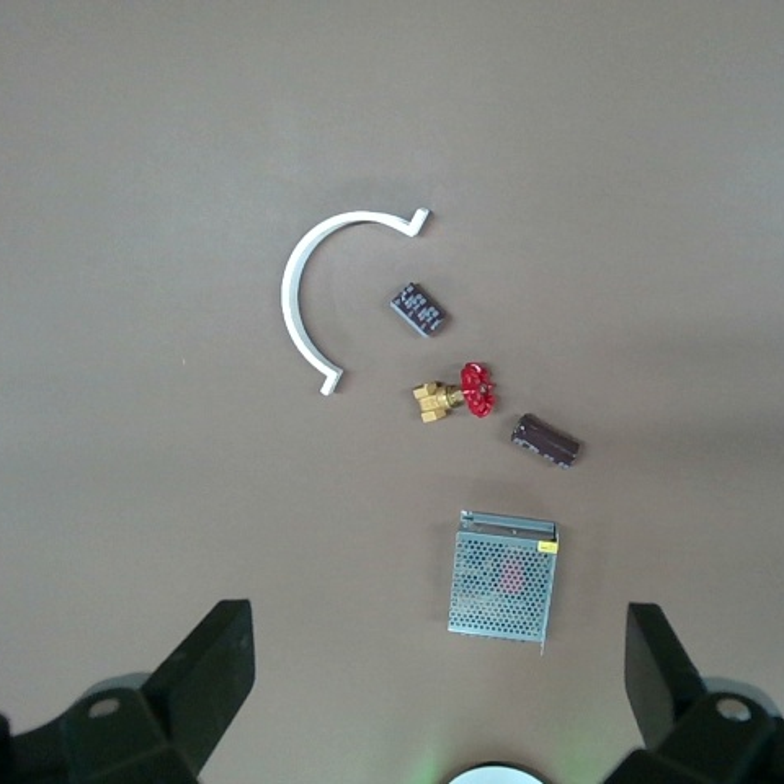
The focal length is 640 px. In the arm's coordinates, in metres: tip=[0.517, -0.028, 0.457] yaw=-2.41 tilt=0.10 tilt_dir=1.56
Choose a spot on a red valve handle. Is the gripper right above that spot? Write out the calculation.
Red valve handle: pixel (476, 379)
Going straight down, the gripper lands at: (501, 384)
Offset right in the picture ≈ -0.023 m
Offset up in the picture ≈ 0.011 m
Picture right, in the arm's axes = (cos(yaw), sin(yaw)) = (cos(-2.41), sin(-2.41)) = (-0.744, -0.668)
Picture up, in the arm's axes = (-sin(yaw), cos(yaw)) = (0.668, -0.744)
Move = offset right × picture right + offset up × picture up = -0.023 × (-0.744, -0.668) + 0.011 × (0.668, -0.744) = (0.024, 0.007) m
Goal = tip + move = (0.517, -0.028) + (0.024, 0.007) = (0.541, -0.021) m
Length of the move = √(0.024² + 0.007²) = 0.025 m
Lined up (within 0.02 m)? 0.025 ≥ 0.02, so no
